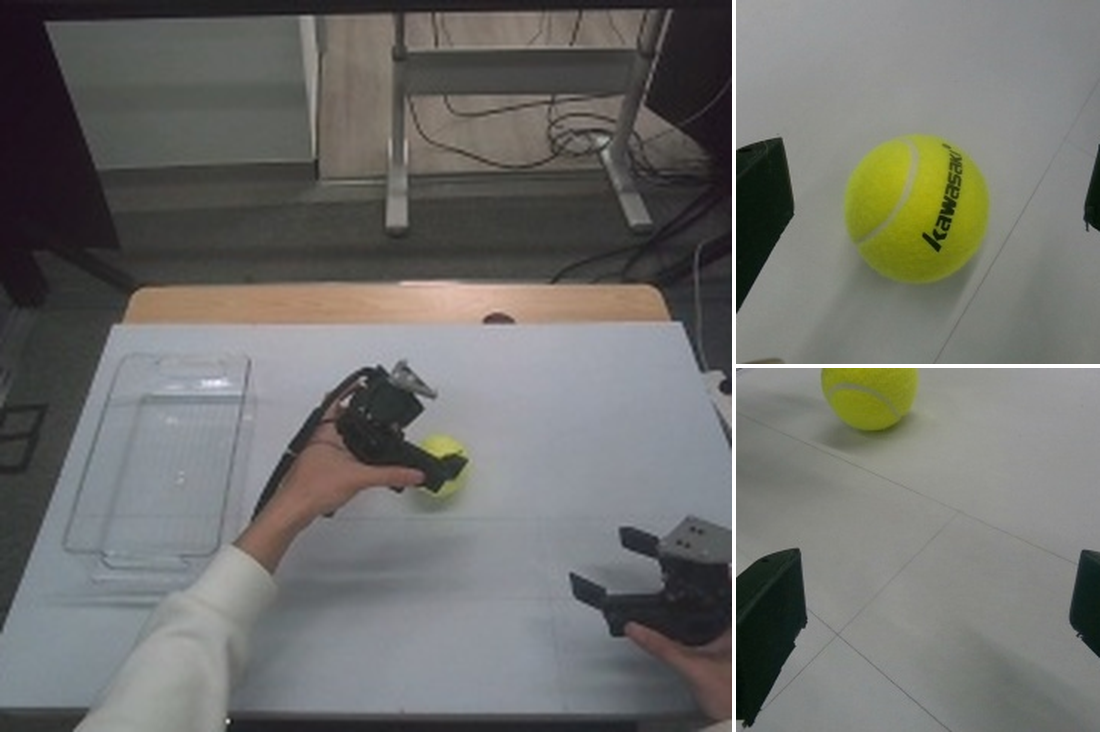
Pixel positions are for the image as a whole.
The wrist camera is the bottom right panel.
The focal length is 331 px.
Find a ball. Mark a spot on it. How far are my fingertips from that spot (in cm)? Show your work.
Where the fingertips would meet: at (932, 568), depth ≈ 11.2 cm
Ball: at (870, 395), depth ≈ 21.0 cm
Forward = object depth - fingertip depth = 21.0 - 11.2 = 9.8 cm
Right of the fingertips ≈ -3.2 cm
Down from the fingertips ≈ -10.5 cm
Straight-line distance = sqrt(forward^2 + right^2 + down^2) = sqrt(9.8^2 + (-3.2)^2 + (-10.5)^2) = 14.7 cm
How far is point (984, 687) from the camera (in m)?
0.123
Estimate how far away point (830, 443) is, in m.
0.249
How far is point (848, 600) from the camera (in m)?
0.155
